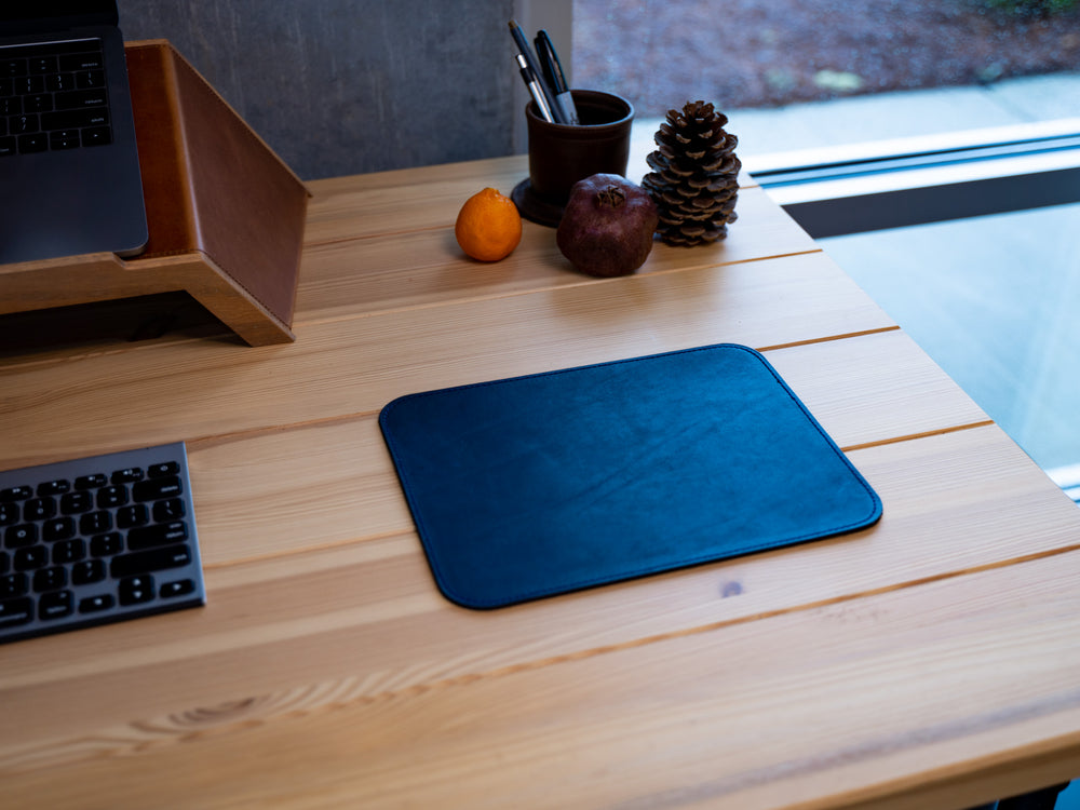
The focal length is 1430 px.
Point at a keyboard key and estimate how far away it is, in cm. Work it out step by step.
Location: (149, 561)
Edges: (109, 568), (190, 553)
Span in the image = sqrt((190 - 109)^2 + (568 - 553)^2) = 82 px
True span: about 4.2 cm
Distance from the camera = focal length * true span / span in the image = 1430 * 4.2 / 82 = 73.2 cm
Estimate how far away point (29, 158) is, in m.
0.834
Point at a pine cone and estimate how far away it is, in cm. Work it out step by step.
Location: (693, 175)
Edges: (691, 244), (696, 102)
Span in the image = sqrt((696 - 691)^2 + (244 - 102)^2) = 142 px
True span: about 9.4 cm
Distance from the camera = focal length * true span / span in the image = 1430 * 9.4 / 142 = 94.7 cm
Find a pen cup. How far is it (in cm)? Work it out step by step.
Location: (572, 152)
Edges: (520, 211), (622, 97)
Span in the image = sqrt((622 - 520)^2 + (211 - 97)^2) = 153 px
True span: about 10.4 cm
Distance from the camera = focal length * true span / span in the image = 1430 * 10.4 / 153 = 97.2 cm
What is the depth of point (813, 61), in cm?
120.7
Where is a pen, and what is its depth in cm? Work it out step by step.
Location: (537, 72)
Edges: (511, 19), (561, 123)
Span in the image = sqrt((561 - 511)^2 + (123 - 19)^2) = 115 px
True span: about 7.7 cm
Distance from the camera = focal length * true span / span in the image = 1430 * 7.7 / 115 = 95.7 cm
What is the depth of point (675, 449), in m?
0.789
